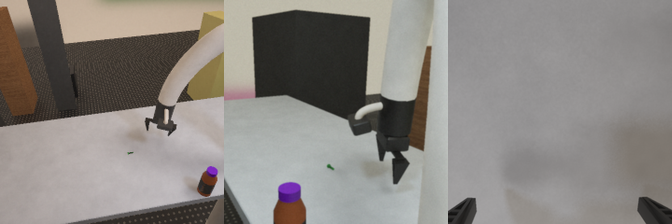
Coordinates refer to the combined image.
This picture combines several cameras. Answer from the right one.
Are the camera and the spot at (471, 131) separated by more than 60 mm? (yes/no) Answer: Yes.
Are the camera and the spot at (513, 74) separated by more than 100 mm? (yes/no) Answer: Yes.
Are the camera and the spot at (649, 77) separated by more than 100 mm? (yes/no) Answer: Yes.
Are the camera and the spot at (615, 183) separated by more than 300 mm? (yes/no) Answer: No.
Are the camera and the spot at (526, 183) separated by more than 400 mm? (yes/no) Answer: No.
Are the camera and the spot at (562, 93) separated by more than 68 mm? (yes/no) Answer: Yes.
